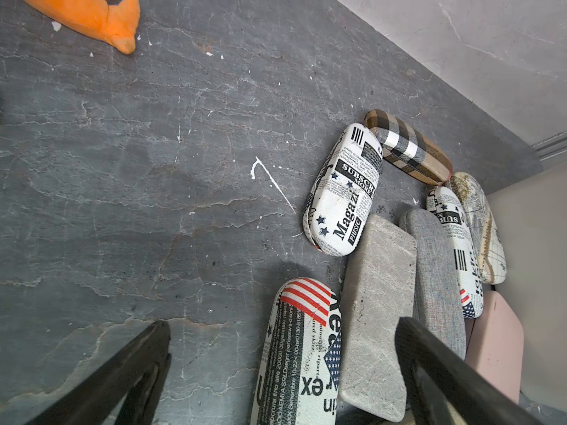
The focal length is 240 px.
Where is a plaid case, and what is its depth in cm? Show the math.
Pixel: (409, 151)
Edges: (395, 165), (418, 131)
Span in pixels = √((418 - 395)² + (165 - 131)²) = 41 px
Physical span ≈ 5.5 cm
Distance = focal length · physical span / span in pixels = 240 · 5.5 / 41 = 32.2 cm
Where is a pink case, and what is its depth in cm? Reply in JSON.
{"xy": [496, 337], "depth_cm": 27.9}
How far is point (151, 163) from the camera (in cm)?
20.4
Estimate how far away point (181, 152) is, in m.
0.22
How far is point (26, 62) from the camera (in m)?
0.19
